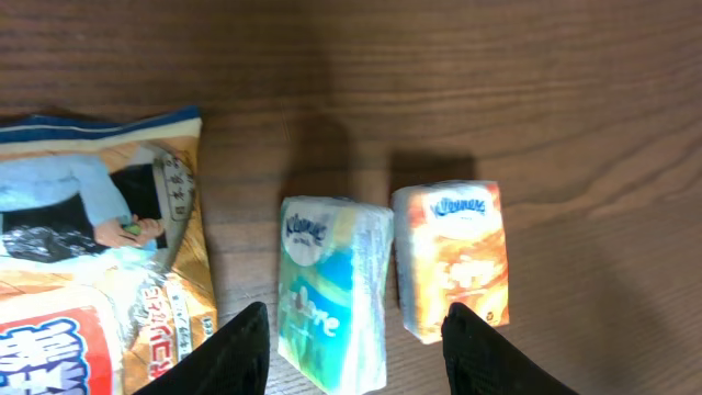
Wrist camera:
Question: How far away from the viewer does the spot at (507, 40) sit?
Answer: ~7.8 in.

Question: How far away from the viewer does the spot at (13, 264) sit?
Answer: ~4.4 in.

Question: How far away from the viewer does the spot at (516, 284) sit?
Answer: ~8.4 in.

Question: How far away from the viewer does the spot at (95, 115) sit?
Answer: ~5.7 in.

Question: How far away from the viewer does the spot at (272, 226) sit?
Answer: ~6.6 in.

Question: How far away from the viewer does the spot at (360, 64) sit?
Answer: ~7.0 in.

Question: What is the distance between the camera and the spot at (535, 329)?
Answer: ~8.7 in.

